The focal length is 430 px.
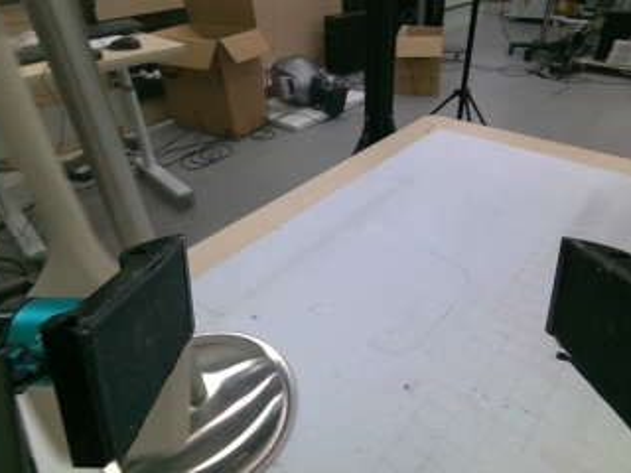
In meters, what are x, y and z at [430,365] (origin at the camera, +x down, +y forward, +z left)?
(0.107, 0.352, -0.096)

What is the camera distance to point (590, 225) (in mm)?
498

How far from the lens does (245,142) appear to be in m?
2.319

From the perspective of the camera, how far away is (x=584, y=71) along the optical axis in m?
3.172

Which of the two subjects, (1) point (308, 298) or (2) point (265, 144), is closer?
(1) point (308, 298)

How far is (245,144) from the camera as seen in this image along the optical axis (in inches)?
90.66

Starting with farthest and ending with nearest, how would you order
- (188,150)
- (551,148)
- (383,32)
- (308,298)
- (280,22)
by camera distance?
(280,22) > (188,150) > (383,32) > (551,148) > (308,298)

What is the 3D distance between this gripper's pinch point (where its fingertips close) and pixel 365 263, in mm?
355

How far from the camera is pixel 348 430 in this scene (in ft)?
1.023

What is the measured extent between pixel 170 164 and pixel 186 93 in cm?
48.0

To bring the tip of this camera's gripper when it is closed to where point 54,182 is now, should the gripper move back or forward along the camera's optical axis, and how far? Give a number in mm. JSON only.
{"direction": "forward", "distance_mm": 29}

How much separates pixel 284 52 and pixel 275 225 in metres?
2.809

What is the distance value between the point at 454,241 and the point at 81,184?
1.972 meters

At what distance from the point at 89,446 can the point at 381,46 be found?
5.215ft

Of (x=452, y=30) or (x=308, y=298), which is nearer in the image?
(x=308, y=298)

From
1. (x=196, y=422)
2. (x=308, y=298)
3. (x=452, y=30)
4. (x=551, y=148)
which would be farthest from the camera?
(x=452, y=30)

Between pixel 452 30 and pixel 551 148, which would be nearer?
pixel 551 148

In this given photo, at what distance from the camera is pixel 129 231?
22.8cm

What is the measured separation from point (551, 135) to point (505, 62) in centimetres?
151.7

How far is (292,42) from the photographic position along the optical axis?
3.046 meters

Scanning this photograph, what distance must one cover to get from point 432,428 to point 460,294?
14.9cm

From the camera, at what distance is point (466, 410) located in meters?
0.318

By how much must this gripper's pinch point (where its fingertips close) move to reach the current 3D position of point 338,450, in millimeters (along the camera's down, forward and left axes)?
(143, 187, -3)

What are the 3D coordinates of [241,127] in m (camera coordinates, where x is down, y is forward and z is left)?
(-0.595, 2.339, 0.400)

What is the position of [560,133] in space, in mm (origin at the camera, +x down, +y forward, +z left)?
(-569, 2299, -1348)

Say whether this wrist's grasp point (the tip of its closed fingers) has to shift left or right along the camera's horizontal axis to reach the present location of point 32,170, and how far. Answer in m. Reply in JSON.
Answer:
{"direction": "left", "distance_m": 0.102}

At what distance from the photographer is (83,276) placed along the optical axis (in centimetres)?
16.0
